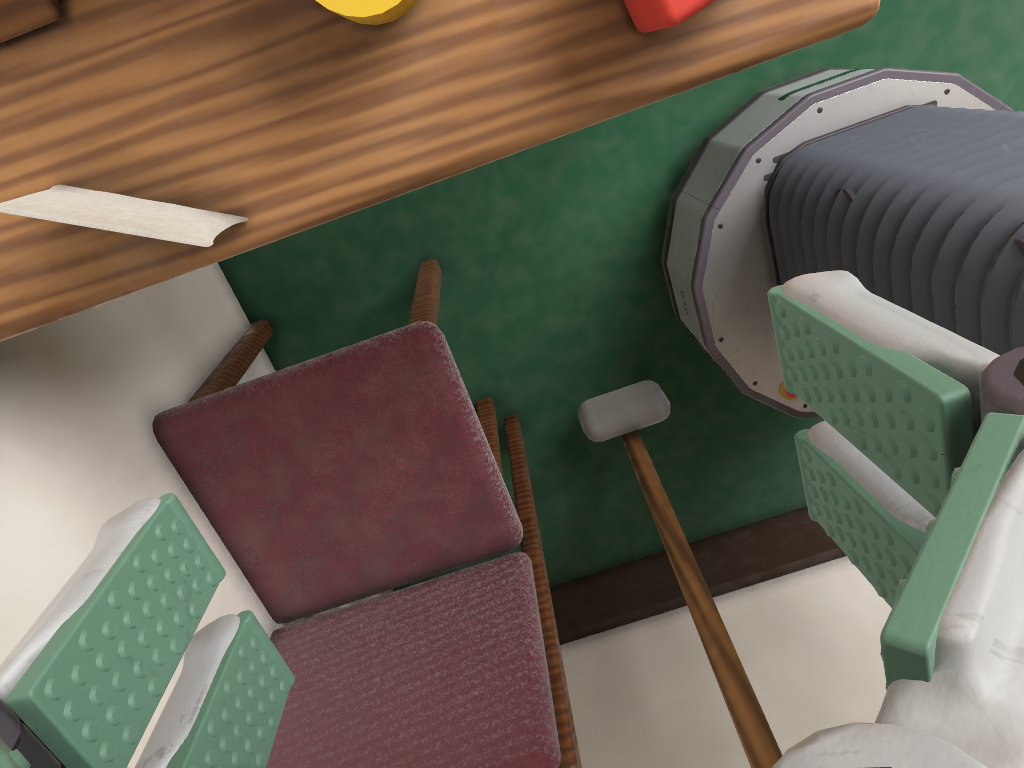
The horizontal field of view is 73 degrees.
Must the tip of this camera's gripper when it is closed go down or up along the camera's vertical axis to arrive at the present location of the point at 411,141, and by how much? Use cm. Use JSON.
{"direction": "up", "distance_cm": 20.9}

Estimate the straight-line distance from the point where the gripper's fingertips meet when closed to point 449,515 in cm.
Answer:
91.8

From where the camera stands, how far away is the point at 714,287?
1.149 metres

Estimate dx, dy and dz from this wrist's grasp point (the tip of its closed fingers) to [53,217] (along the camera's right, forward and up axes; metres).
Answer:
(-0.295, 0.313, 0.131)

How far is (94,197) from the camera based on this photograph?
47.9cm

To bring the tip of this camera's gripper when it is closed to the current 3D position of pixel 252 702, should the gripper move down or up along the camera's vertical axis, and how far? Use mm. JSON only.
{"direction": "down", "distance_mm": 37}

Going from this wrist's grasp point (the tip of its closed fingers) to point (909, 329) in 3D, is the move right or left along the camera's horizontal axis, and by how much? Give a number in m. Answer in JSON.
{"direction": "right", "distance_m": 0.054}

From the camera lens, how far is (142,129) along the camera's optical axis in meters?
0.514

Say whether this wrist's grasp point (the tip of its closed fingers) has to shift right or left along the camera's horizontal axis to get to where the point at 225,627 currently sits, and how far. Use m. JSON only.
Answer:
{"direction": "left", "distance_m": 0.055}

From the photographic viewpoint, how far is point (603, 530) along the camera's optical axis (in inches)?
65.04

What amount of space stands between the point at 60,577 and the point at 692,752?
1070 mm

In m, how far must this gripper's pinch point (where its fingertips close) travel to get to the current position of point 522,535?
0.975

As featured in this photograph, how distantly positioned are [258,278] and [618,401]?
29.39 inches

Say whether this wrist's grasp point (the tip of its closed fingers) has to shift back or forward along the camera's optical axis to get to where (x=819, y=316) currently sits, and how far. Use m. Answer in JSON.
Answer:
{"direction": "back", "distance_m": 0.029}

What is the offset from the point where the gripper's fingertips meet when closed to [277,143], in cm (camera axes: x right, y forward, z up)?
(-17.7, 39.1, 20.6)

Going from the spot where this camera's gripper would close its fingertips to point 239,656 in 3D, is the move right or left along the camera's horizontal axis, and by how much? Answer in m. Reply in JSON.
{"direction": "left", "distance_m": 0.051}

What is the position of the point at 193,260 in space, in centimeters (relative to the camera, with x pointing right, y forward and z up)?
(-25.7, 55.8, 10.0)

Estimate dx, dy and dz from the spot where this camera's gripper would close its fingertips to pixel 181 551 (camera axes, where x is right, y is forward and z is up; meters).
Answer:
(-0.058, -0.011, -0.007)

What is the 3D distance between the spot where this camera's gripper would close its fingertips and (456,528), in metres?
0.932

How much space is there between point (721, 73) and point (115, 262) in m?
0.500
